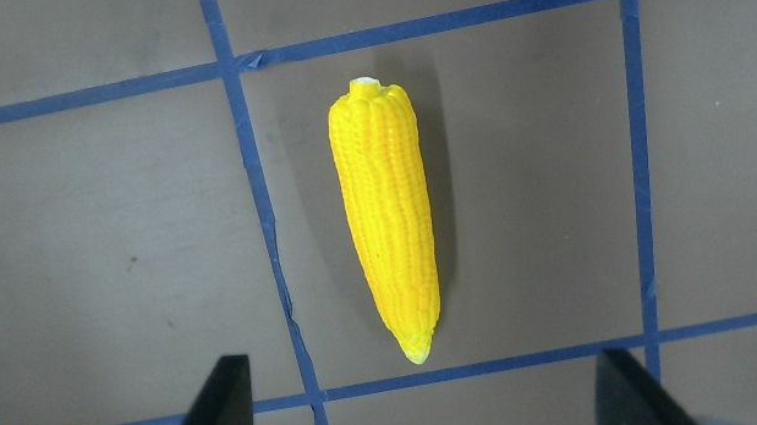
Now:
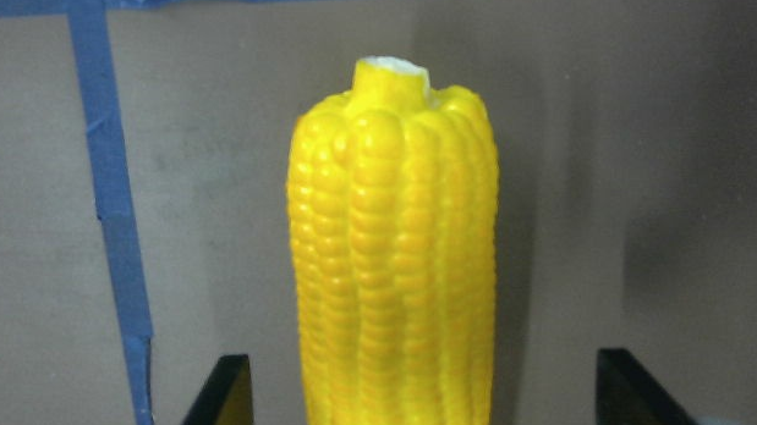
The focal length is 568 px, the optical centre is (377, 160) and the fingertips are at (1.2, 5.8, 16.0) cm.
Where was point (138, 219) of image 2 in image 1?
[263, 165]
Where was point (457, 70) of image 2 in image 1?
[395, 76]
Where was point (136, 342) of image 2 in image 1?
[268, 225]
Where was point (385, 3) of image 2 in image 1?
[359, 51]
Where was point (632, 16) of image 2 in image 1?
[471, 39]
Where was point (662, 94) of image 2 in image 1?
[492, 71]
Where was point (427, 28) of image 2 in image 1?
[380, 60]
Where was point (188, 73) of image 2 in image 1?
[278, 96]
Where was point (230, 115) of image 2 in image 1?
[298, 111]
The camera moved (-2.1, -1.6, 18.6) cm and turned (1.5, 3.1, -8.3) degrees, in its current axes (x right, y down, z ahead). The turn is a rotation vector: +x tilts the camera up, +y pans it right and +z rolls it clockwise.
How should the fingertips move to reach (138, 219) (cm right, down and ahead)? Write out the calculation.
In image 1: (263, 165)
Lens distortion: small
Without the rotation = (263, 165) rotated by (-1.5, -3.1, 8.3) degrees = (230, 161)
Shift in x = 230 - 138 = 92 px
Pixels from centre = 230 - 377 = -147 px
Depth = (focal length × move right - pixels from centre × move ahead) / shift = (568 × (-2.1) - (-147) × 18.6) / 92 = (-1192.8 - (-2734.2)) / 92 = 1541.4 / 92 = 16.8 cm
Right of the camera = (x - centre x) × depth / focal length = (138 - 377) × 16.8 / 568 = -7.1 cm
Down from the camera = (y - centre y) × depth / focal length = (219 - 160) × 16.8 / 568 = 1.7 cm
Offset = (right, down, depth) - fingertips = (-7.1, 1.7, 16.8) - (1.2, 5.8, 16.0) = (-8.3, -4.1, 0.8) cm
Is that point where the fingertips would close? no
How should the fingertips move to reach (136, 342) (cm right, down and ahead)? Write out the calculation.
In image 1: (268, 225)
Lens distortion: small
Without the rotation = (268, 225) rotated by (-1.5, -3.1, 8.3) degrees = (226, 222)
Shift in y = 222 - 342 = -120 px
Pixels from centre = 222 - 160 = 62 px
Depth = (focal length × move down - pixels from centre × move ahead) / shift = (568 × (-1.6) - 62 × 18.6) / (-120) = (-908.8 - 1153.2) / (-120) = -2062 / (-120) = 17.2 cm
Right of the camera = (x - centre x) × depth / focal length = (136 - 377) × 17.2 / 568 = -7.3 cm
Down from the camera = (y - centre y) × depth / focal length = (342 - 160) × 17.2 / 568 = 5.5 cm
Offset = (right, down, depth) - fingertips = (-7.3, 5.5, 17.2) - (1.2, 5.8, 16.0) = (-8.5, -0.3, 1.2) cm
Is that point where the fingertips would close? no
